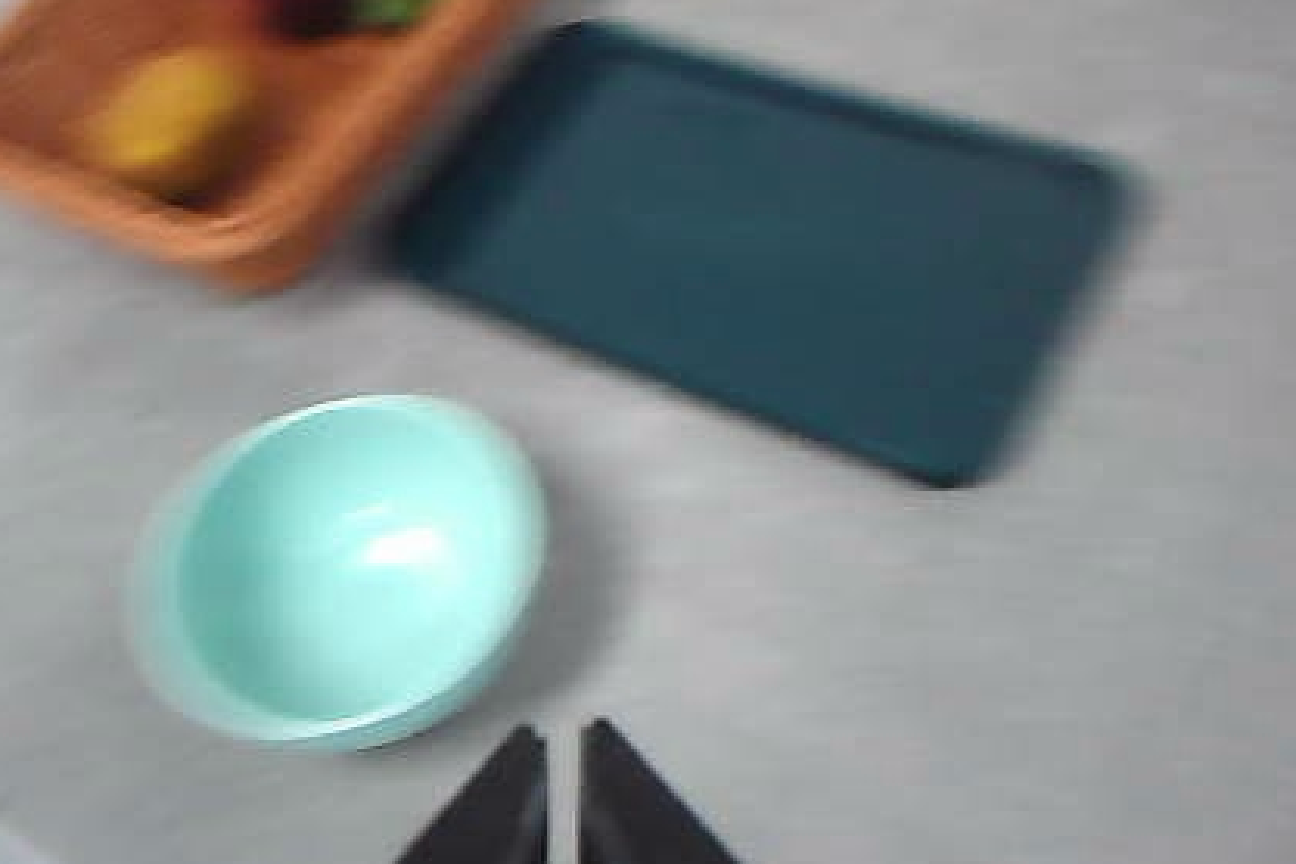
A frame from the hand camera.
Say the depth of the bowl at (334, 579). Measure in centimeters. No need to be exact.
Relative to the camera, the bowl at (334, 579) sits at a depth of 48 cm.
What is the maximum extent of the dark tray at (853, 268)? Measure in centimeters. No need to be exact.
In real life, the dark tray at (853, 268) is about 26 cm long.
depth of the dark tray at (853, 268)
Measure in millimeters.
The distance from the camera to the dark tray at (853, 268) is 540 mm.
